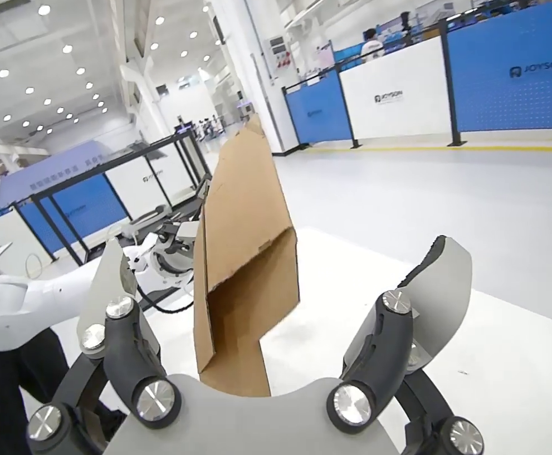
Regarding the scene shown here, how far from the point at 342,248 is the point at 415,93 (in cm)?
303.3

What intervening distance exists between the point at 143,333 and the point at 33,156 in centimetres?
624.9

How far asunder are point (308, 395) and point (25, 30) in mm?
5356

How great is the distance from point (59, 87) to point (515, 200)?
673.8 centimetres

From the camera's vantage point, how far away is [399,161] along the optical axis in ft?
9.589

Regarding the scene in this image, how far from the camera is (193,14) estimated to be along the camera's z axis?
179.50 inches

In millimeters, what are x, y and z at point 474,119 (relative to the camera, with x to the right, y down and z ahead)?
(1936, -1052, 2567)

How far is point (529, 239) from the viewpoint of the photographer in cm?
138.5

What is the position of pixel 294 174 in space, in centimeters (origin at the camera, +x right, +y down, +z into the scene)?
(21.4, -74.0, 386.6)

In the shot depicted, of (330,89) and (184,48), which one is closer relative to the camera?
(330,89)

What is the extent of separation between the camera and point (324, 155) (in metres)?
4.277

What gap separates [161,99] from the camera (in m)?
4.968

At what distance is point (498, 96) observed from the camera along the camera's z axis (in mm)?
2310

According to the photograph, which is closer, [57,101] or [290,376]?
[290,376]

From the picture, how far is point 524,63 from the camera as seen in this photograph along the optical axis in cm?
204.0

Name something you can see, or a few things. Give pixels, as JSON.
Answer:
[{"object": "carton", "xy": [245, 273]}]

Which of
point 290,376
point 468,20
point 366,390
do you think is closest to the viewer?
point 366,390

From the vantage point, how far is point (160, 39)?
4.779m
